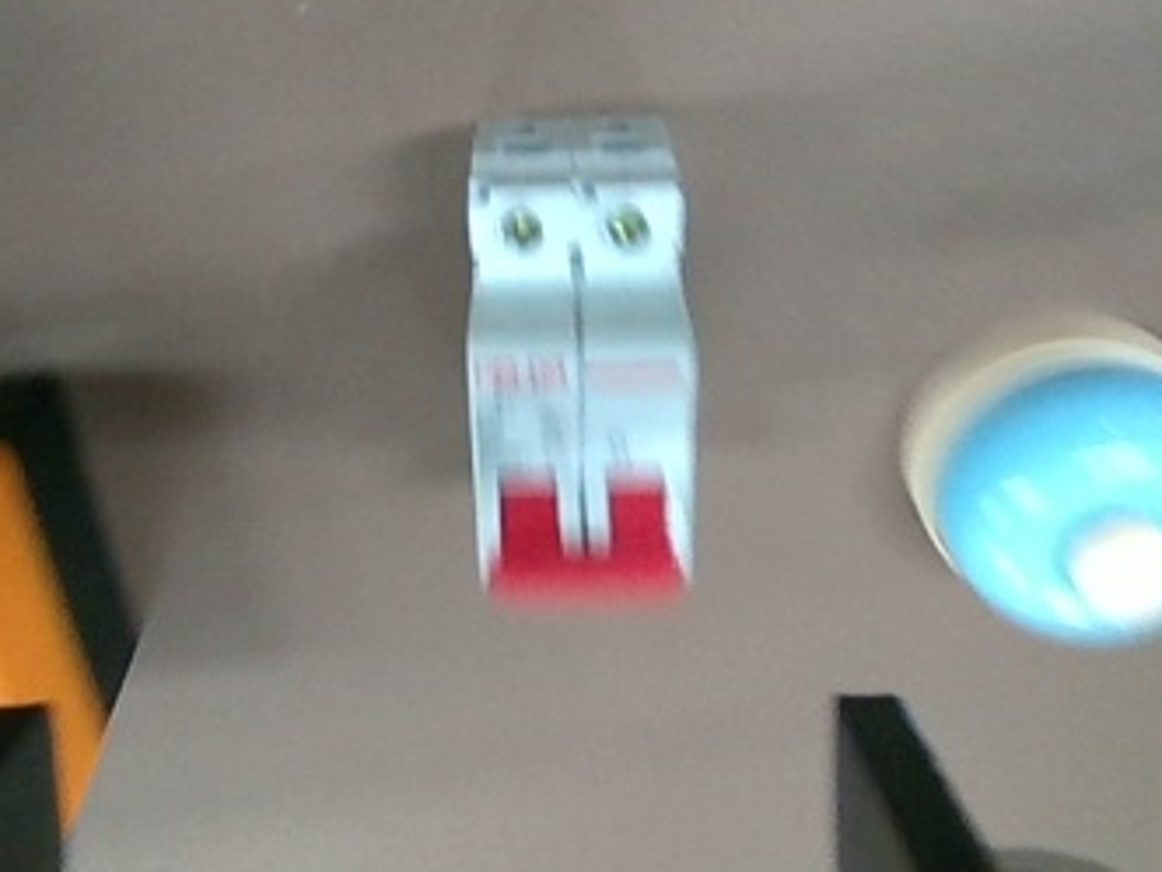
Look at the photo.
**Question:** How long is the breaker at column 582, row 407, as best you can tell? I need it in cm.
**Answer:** Approx. 9 centimeters.

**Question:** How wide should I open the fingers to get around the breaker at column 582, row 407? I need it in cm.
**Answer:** Approx. 4 centimeters.

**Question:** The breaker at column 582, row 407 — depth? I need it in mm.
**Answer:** Approx. 220 millimeters.

